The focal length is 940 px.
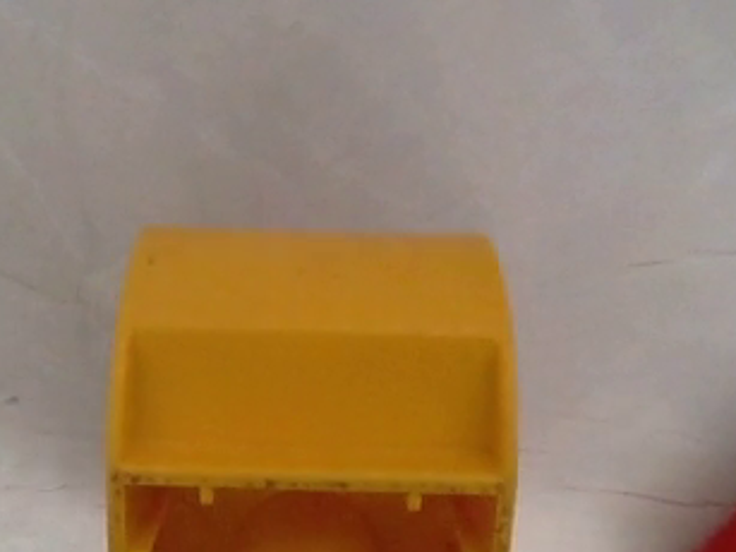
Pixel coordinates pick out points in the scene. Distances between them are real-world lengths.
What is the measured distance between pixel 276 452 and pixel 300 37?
63 millimetres

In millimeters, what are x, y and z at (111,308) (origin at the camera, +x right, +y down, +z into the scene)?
(-33, 4, 120)

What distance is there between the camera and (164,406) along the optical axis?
0.239ft

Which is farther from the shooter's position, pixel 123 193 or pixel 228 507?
pixel 123 193

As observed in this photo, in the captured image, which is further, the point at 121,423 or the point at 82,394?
the point at 82,394

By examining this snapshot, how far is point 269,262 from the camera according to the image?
8.2 centimetres

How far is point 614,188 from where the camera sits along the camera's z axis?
4.91 inches

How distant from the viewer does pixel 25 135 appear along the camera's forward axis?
11.6 centimetres

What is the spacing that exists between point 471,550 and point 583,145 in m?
0.07

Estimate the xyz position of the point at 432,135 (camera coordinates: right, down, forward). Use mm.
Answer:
(8, -18, 121)

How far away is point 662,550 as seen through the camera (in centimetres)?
13.2

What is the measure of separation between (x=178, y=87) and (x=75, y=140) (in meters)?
0.01

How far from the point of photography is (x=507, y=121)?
0.400ft

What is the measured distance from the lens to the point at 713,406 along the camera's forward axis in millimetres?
130

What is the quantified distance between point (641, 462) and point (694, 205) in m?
0.04

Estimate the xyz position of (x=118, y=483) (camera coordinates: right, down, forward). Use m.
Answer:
(-0.019, 0.016, 0.070)

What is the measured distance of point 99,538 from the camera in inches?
4.87

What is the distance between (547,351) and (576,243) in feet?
0.05

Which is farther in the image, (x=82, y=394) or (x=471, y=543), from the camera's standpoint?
(x=82, y=394)

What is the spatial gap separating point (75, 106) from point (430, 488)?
0.233 feet

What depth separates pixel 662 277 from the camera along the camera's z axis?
0.416 feet
